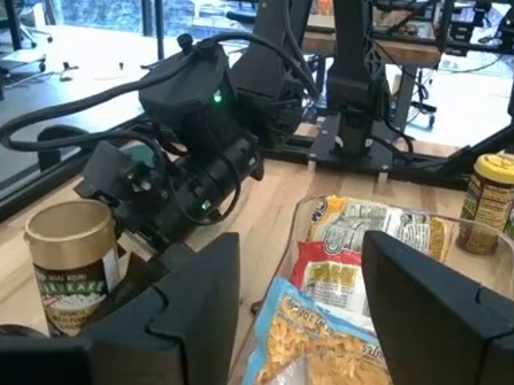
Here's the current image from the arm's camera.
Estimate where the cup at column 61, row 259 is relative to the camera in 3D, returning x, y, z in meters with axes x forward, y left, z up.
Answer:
(0.287, 0.138, -0.055)
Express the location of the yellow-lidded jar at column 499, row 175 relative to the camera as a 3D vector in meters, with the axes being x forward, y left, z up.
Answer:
(0.450, -0.241, 0.002)
